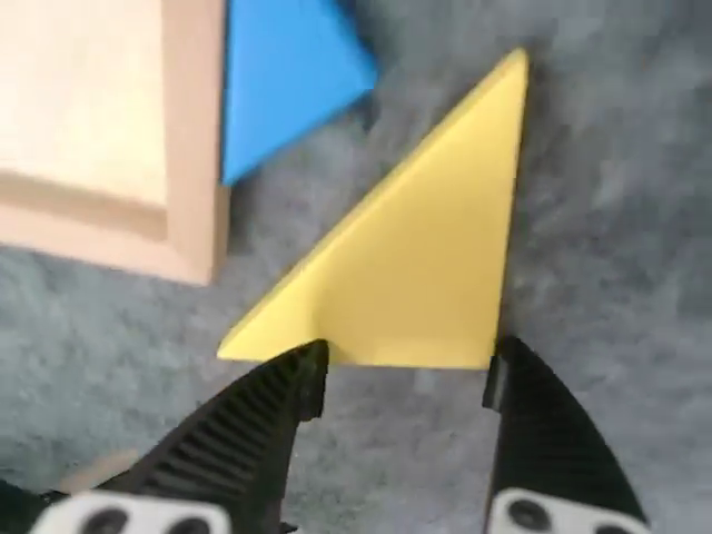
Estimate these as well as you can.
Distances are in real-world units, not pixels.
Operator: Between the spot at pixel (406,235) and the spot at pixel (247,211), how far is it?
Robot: Close to 36 millimeters.
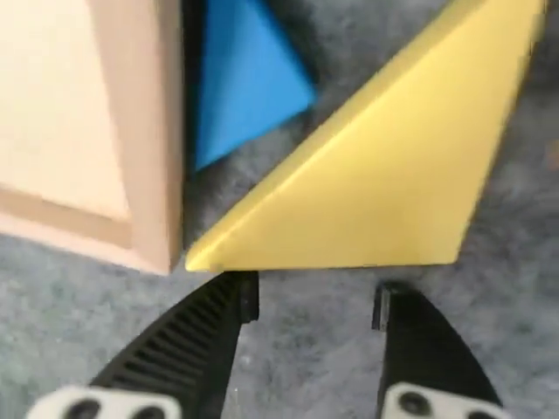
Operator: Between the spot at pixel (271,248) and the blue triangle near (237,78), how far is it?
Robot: Close to 46 millimeters.
